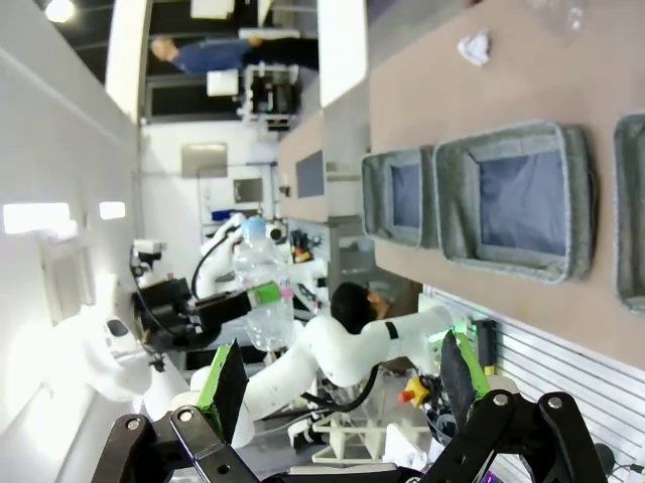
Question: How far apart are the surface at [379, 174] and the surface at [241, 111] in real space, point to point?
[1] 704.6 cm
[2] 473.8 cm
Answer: [2] 473.8 cm

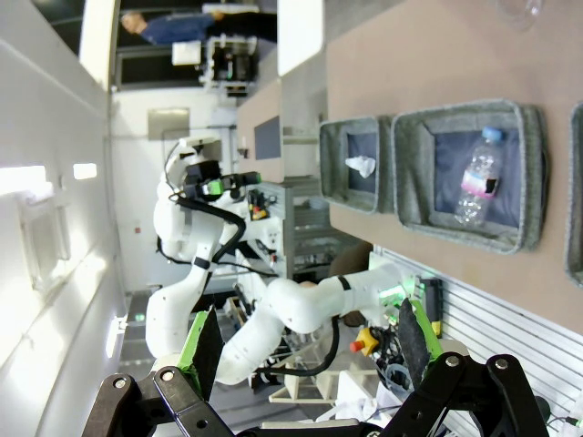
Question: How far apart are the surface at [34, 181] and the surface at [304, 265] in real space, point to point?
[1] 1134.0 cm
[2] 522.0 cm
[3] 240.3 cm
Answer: [3] 240.3 cm

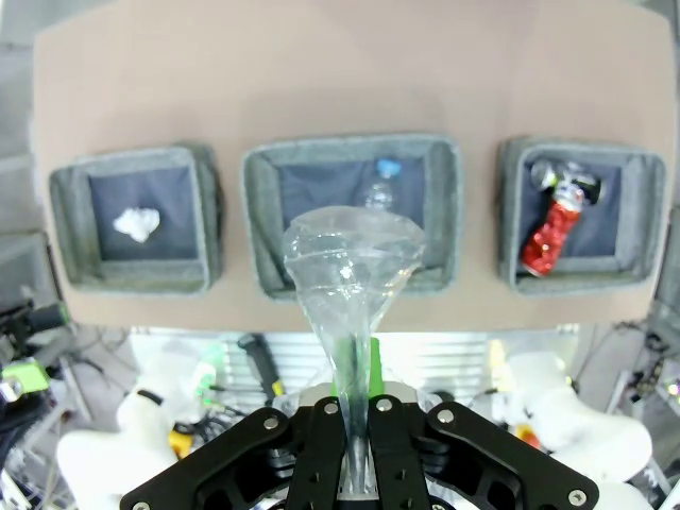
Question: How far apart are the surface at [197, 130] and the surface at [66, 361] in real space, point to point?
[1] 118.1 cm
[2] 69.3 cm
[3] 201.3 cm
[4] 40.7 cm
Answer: [3] 201.3 cm

